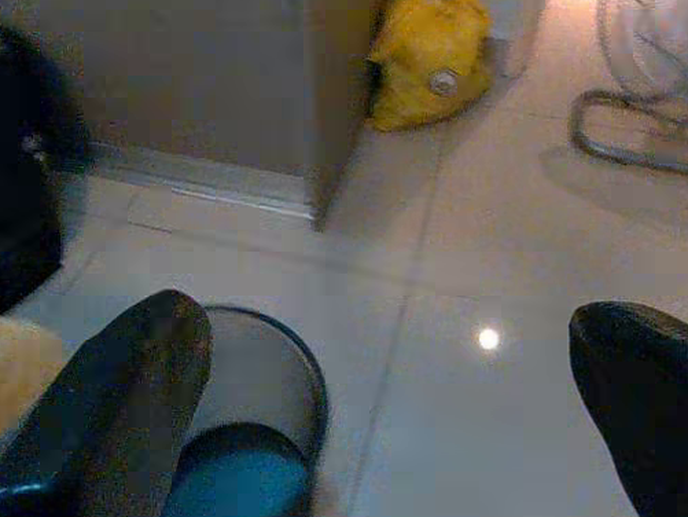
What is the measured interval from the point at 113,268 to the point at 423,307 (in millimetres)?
514

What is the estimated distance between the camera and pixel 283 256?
0.942 meters

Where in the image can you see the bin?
(246, 458)

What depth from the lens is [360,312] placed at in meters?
0.882

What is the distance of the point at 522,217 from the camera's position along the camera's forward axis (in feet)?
3.282

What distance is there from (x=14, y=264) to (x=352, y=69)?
0.637 m

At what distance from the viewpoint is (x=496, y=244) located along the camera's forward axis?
963mm

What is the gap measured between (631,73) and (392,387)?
0.772 meters

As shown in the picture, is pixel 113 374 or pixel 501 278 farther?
pixel 501 278

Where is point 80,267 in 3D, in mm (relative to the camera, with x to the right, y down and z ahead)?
(-439, 15, 928)

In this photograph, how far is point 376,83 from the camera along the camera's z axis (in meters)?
1.123

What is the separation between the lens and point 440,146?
3.661 feet

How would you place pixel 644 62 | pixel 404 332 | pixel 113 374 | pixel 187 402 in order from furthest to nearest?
pixel 644 62 → pixel 404 332 → pixel 187 402 → pixel 113 374

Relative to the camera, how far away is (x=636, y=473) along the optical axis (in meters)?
0.085

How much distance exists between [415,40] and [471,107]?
25.1 centimetres

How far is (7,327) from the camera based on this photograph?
1.426ft

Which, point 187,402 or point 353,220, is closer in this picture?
point 187,402

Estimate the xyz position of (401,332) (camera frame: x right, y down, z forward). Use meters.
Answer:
(0.089, 0.114, 0.864)
